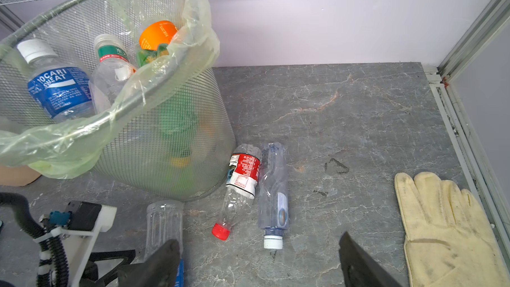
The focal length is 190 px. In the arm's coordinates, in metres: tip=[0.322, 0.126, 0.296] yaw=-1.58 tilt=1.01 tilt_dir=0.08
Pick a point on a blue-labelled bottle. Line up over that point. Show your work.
Blue-labelled bottle: at (274, 219)
Going straight down, the gripper lands at: (280, 258)
Error right in the picture ~ -0.005 m
Error up in the picture ~ 0.054 m
Picture right, in the arm's axes = (cos(yaw), sin(yaw)) = (cos(-1.58), sin(-1.58)) = (-0.009, -1.000)
Picture up, in the arm's axes = (-sin(yaw), cos(yaw)) = (1.000, -0.009)
Move = error right * picture right + error up * picture up = -0.005 * (-0.009, -1.000) + 0.054 * (1.000, -0.009) = (0.054, 0.005) m
Target = tip + move = (0.322, 0.126) + (0.054, 0.005) = (0.376, 0.131) m
Length of the move = sqrt(0.054**2 + 0.005**2) = 0.054 m
Already lined up (within 0.02 m)? 0.054 >= 0.02, so no
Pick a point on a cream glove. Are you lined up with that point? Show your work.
Cream glove: at (461, 282)
Going straight down, the gripper lands at: (280, 258)
Error right in the picture ~ 0.267 m
Error up in the picture ~ -0.034 m
Picture right, in the arm's axes = (cos(yaw), sin(yaw)) = (cos(-1.58), sin(-1.58)) = (-0.009, -1.000)
Picture up, in the arm's axes = (-sin(yaw), cos(yaw)) = (1.000, -0.009)
Move = error right * picture right + error up * picture up = 0.267 * (-0.009, -1.000) + (-0.034) * (1.000, -0.009) = (-0.036, -0.267) m
Target = tip + move = (0.322, 0.126) + (-0.036, -0.267) = (0.286, -0.141) m
Length of the move = sqrt((-0.036)**2 + (-0.267)**2) = 0.269 m
Lined up (within 0.02 m)? 0.269 >= 0.02, so no
